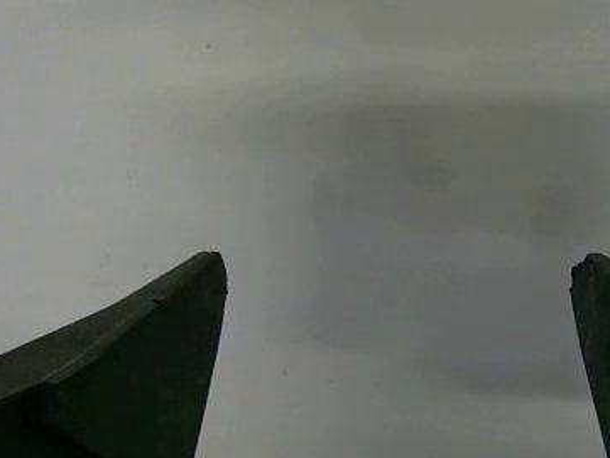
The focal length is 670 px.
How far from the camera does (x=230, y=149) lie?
8.32 inches

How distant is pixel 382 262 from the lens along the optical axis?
20.4cm

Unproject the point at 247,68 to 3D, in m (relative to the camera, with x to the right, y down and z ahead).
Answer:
(-0.017, -0.047, 0.198)

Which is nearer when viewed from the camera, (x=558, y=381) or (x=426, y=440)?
(x=558, y=381)

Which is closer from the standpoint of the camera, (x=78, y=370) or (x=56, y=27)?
(x=78, y=370)

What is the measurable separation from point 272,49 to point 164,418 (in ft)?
0.365

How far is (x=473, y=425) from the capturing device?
0.213 meters

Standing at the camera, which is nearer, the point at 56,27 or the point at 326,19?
the point at 326,19

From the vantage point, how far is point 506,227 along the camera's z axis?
0.597 feet

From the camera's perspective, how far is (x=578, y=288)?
141 millimetres

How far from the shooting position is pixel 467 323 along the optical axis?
0.200 metres

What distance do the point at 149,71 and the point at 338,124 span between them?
0.064m

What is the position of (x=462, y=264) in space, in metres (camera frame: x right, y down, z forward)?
(0.046, 0.010, 0.192)

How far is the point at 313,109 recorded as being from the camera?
0.635 feet

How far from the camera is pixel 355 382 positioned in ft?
0.745

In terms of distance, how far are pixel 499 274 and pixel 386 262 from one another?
0.035 meters

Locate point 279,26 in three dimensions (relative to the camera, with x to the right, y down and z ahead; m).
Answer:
(-0.007, -0.058, 0.188)

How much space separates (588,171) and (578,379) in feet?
0.213

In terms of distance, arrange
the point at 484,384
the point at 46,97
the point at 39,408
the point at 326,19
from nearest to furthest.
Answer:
the point at 39,408 < the point at 326,19 < the point at 484,384 < the point at 46,97

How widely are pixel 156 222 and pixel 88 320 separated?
0.416 ft

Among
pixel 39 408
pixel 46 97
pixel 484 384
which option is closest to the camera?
pixel 39 408

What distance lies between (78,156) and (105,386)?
0.158 meters

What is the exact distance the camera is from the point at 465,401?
21.1cm
